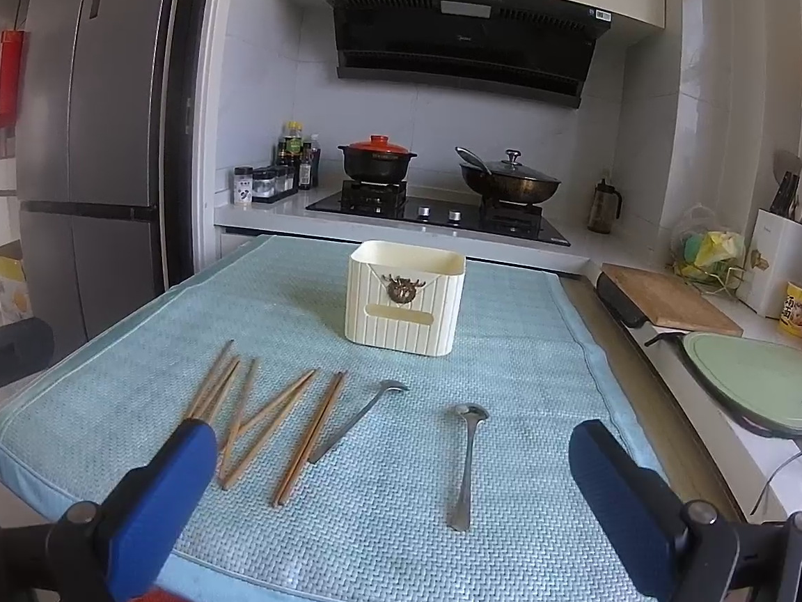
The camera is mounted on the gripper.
width across the cream utensil holder ... 15.7cm
distance camera to the light blue towel near (360, 565) ... 28.5cm
